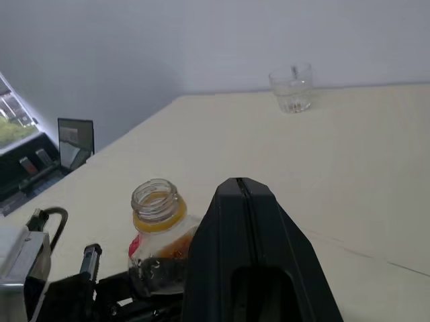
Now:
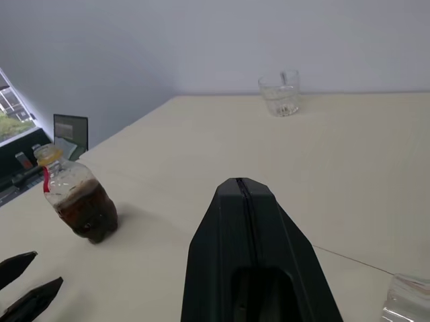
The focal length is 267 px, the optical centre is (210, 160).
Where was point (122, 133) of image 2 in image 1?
[129, 135]
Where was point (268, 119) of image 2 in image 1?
[279, 115]
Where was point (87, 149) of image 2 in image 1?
[93, 152]
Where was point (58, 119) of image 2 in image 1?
[62, 122]
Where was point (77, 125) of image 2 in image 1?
[82, 129]
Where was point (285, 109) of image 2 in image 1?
[297, 104]
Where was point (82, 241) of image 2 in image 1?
hidden
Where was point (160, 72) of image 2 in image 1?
[165, 72]
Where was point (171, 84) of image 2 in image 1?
[176, 83]
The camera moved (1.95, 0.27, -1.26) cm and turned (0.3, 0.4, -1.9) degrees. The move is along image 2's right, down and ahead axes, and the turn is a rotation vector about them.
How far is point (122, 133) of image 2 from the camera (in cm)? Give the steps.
Match in image 1: (129, 135)
Lens distortion: small
With the camera's turn undone = (129, 135) rotated by (-0.3, -0.4, 1.9) degrees = (128, 134)
Disparity in x = 128 − 122 = 6 px, too small to triangulate
Estimated depth ≈ 76.4 cm
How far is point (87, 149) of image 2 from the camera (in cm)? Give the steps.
Match in image 1: (93, 152)
Lens distortion: small
With the camera's turn undone = (93, 152) rotated by (-0.3, -0.4, 1.9) degrees = (91, 149)
Disparity in x = 91 − 87 = 4 px, too small to triangulate
Estimated depth ≈ 86.9 cm
